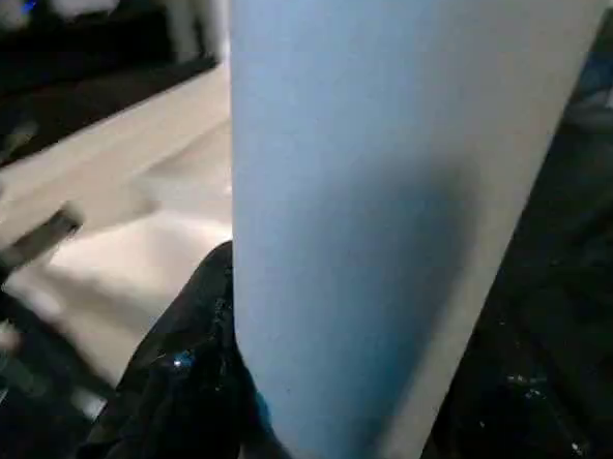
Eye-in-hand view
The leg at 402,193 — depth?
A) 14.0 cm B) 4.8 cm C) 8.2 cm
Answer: B
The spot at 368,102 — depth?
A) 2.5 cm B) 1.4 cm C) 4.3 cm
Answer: C
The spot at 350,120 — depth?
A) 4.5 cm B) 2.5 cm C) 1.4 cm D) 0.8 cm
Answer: A
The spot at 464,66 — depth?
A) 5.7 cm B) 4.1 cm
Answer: B
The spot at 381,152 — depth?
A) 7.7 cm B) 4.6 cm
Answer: B
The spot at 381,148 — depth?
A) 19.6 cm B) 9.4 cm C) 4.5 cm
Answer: C
